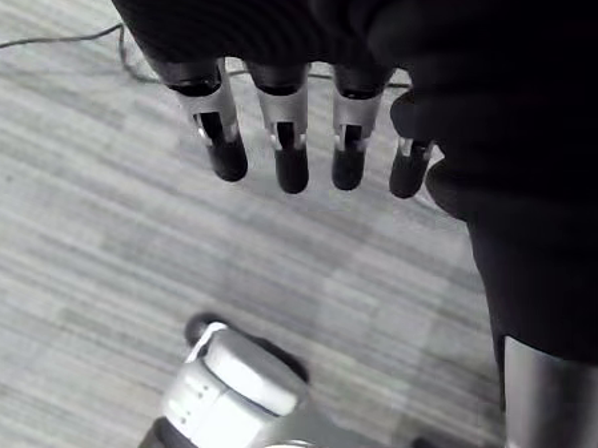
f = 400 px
**Question:** I wonder if the point at (520,313) is further away from the camera than the point at (51,439). (yes/no)
**Answer:** No.

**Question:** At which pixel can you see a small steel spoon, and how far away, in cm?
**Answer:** This image doesn't seem to have a small steel spoon in it.

